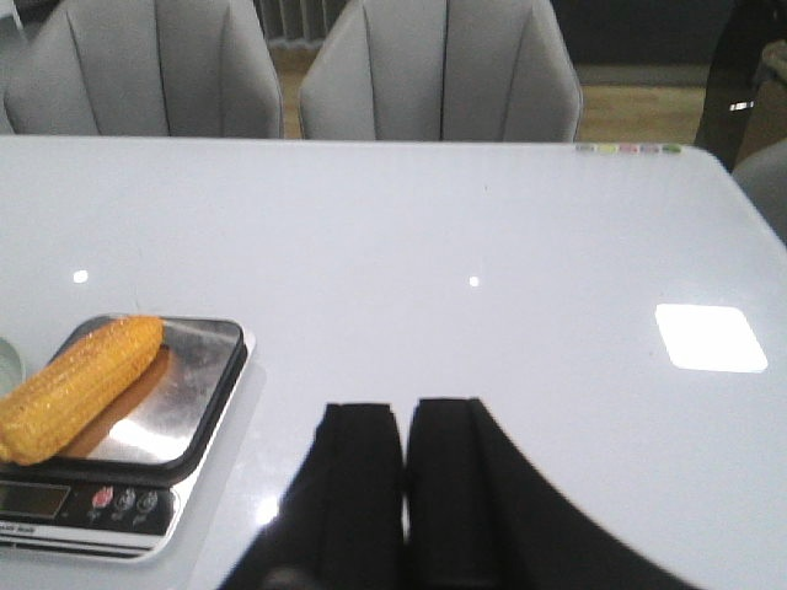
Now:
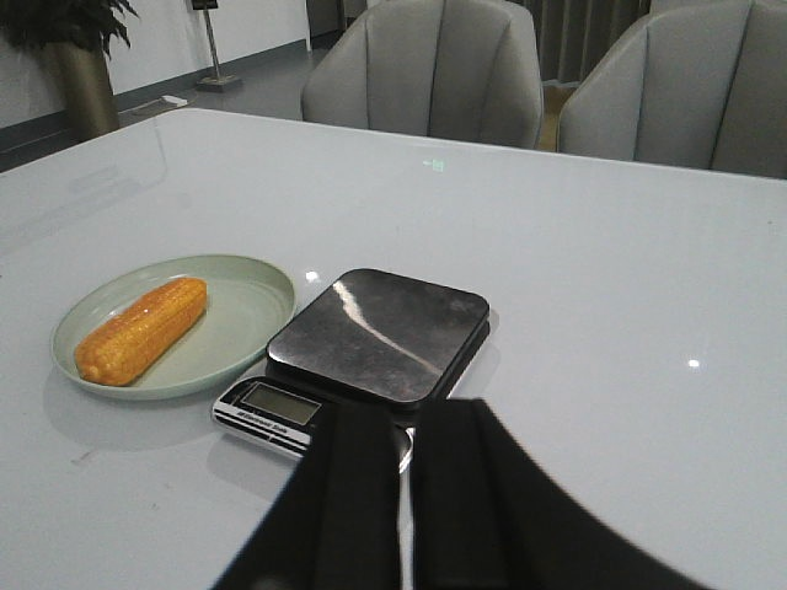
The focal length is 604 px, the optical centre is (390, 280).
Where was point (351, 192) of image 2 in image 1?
[80, 217]
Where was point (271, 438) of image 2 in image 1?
[16, 543]
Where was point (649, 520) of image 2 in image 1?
hidden
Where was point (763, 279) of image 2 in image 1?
[483, 245]
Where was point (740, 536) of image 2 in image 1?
hidden
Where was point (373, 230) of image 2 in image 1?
[112, 259]
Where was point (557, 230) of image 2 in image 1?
[306, 226]
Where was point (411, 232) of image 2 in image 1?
[157, 255]
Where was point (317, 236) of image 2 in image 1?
[46, 279]
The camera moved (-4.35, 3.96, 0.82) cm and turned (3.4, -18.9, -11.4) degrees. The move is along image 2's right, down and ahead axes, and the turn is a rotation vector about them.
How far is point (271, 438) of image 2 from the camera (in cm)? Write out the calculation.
Match in image 1: (16, 543)
Lens distortion: small
Corrected for the turn = (16, 543) rotated by (-3.4, 18.9, 11.4) degrees = (206, 494)
Parallax in x = 206 - 271 = -65 px
Pixels from centre = 206 - 390 = -184 px
Depth = (focal length * move right - pixels from centre * move ahead) / parallax = (604 * (-4.35) - (-184) * 0.82) / (-65) = (-2627.4 - (-150.88)) / (-65) = -2476.52 / (-65) = 38.1 cm
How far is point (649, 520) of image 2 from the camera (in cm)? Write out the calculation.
Match in image 1: hidden, so can't triangulate
Estimated depth ~ 35.4 cm
